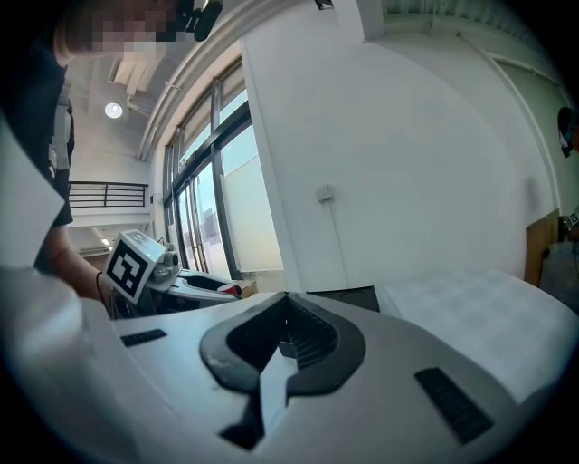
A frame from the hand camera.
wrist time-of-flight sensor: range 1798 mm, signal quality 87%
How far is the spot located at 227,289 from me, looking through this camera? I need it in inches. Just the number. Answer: 7.7
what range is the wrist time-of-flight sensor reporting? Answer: 1798 mm
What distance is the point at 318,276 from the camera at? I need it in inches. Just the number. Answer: 32.0
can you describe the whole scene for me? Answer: it's a wide fisheye view of a bright indoor room with white walls and tall windows on the left. a person in dark clothing stands at the left edge near a cube with a black and white marker pattern. a pale surface with a black-rimmed opening fills the front, and there's a white padded-looking surface over on the right.
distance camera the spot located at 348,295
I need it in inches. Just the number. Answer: 16.1
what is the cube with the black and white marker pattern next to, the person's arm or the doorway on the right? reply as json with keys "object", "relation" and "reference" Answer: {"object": "marker cube", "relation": "next to", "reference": "person's arm"}
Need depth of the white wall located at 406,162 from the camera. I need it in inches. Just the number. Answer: 21.8
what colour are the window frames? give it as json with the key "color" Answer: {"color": "black"}
